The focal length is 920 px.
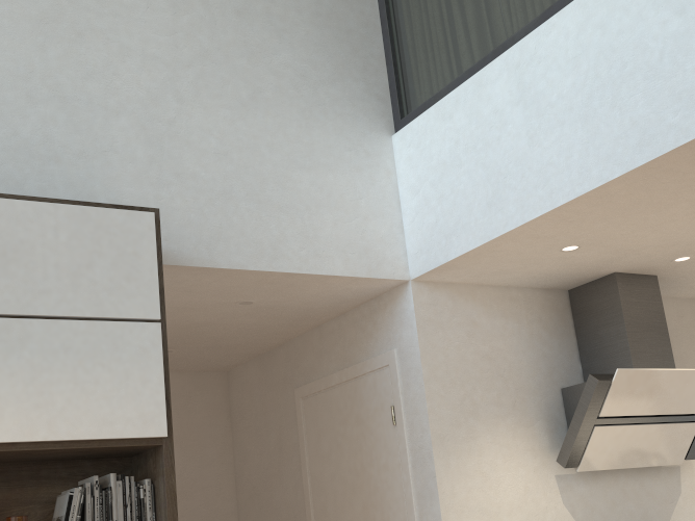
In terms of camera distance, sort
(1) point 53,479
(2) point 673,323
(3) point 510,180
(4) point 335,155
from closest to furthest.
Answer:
(1) point 53,479 → (3) point 510,180 → (4) point 335,155 → (2) point 673,323

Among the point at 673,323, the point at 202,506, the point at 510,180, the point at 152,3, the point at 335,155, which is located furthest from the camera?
the point at 202,506

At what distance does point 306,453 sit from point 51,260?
225cm

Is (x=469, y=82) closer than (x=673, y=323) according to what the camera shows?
Yes

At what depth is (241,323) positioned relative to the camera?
15.0 ft

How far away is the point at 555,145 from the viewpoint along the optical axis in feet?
11.2

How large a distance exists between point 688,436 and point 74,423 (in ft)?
9.97

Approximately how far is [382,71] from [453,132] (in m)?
0.67

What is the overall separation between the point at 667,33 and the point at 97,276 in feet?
6.55

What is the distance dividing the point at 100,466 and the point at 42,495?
0.71 feet

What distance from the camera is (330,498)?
4.57 metres

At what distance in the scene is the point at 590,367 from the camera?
4461mm

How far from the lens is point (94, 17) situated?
3689mm

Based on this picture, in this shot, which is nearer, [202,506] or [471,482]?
[471,482]

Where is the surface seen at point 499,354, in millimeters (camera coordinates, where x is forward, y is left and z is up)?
(4265, -703, -433)

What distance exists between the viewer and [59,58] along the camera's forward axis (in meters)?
3.55

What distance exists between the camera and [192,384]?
220 inches

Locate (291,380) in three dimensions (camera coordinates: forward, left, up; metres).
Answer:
(5.00, 0.30, -0.65)

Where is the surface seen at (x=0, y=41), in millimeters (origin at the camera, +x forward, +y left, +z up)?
(3446, 1295, 818)

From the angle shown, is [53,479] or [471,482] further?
[471,482]

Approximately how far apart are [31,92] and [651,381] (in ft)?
9.54

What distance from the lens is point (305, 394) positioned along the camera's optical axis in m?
4.84

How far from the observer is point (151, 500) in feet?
9.76
